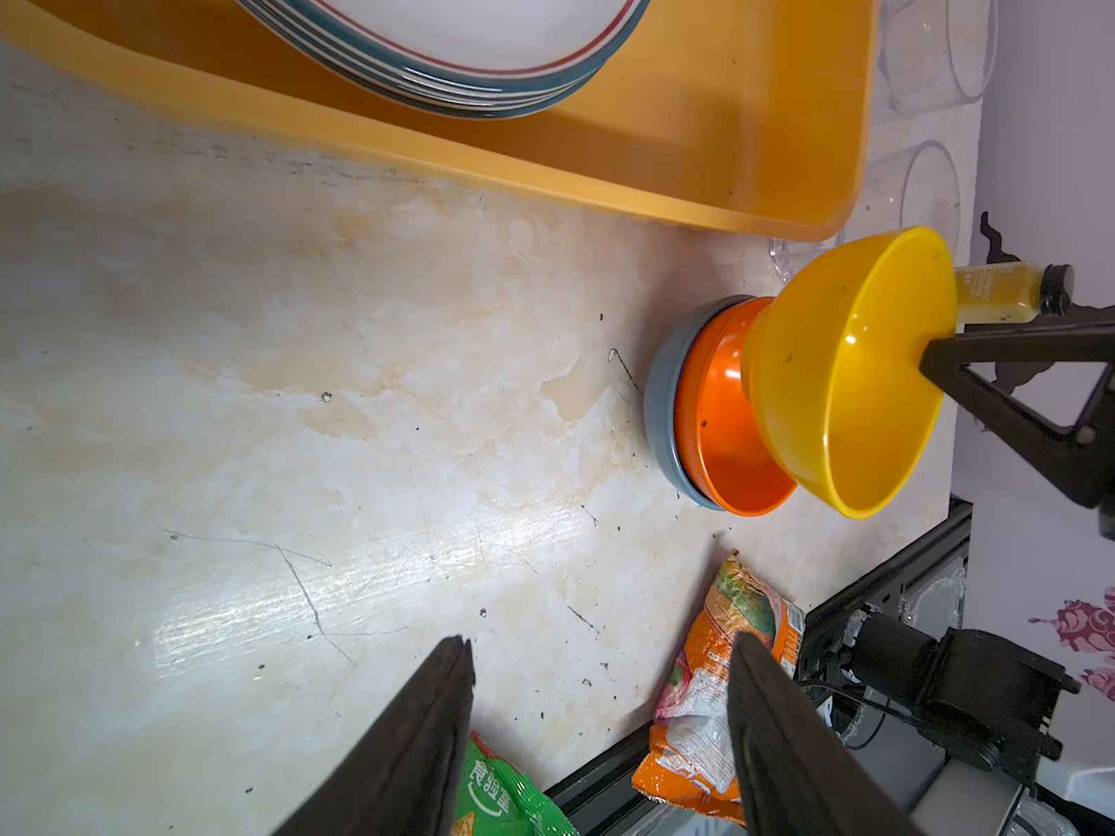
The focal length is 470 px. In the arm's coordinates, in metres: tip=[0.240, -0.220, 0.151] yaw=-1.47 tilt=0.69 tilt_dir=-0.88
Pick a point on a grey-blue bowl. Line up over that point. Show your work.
Grey-blue bowl: pixel (664, 373)
Going straight down, the gripper lands at: (409, 492)
Gap right in the picture ≈ 0.122 m
Gap up in the picture ≈ 0.048 m
Picture right, in the arm's axes = (cos(yaw), sin(yaw)) = (cos(-1.47), sin(-1.47)) = (0.101, -0.995)
Picture up, in the arm's axes = (-sin(yaw), cos(yaw)) = (0.995, 0.101)
Move = gap right × picture right + gap up × picture up = 0.122 × (0.101, -0.995) + 0.048 × (0.995, 0.101) = (0.060, -0.117) m
New position = tip + move = (0.240, -0.220) + (0.060, -0.117) = (0.300, -0.337) m
Length of the move = √(0.060² + (-0.117)²) = 0.131 m
Lined up before moving (within 0.02 m)? 0.131 ≥ 0.02, so no
